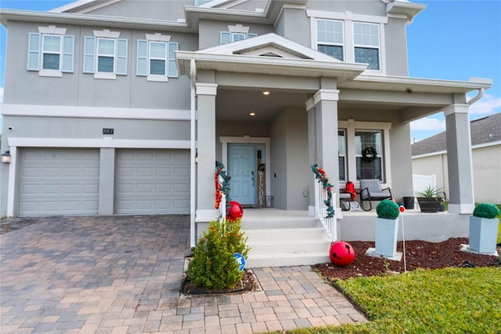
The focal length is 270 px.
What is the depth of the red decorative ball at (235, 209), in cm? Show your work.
Edges: (234, 200), (234, 220)
Real size ≈ 33.7 cm
Size in the image = 220 - 200 = 20 px
Distance = focal length * real size / size in the image = 270 * 33.7 / 20 = 454.9 cm
